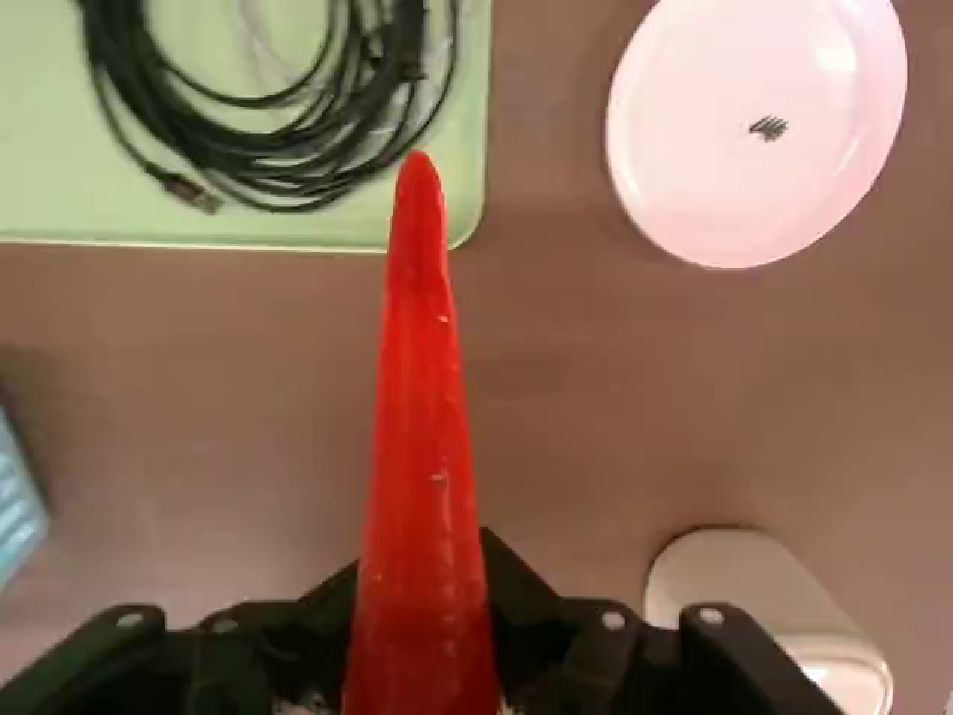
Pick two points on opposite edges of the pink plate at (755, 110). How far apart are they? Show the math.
Real span ≈ 18.6 cm
Edge pixels: (606, 134), (895, 134)
Apparent span = 895 - 606 = 289 px
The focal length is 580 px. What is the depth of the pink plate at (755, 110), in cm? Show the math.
Depth = focal length * real span / apparent span = 580 * 18.6 / 289 = 37.3 cm
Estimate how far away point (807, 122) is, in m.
0.37
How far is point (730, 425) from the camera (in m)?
0.45
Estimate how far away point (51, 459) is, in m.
0.43
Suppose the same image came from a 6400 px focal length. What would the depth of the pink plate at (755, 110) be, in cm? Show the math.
Depth = focal length * real span / apparent span = 6400 * 18.6 / 289 = 411.9 cm
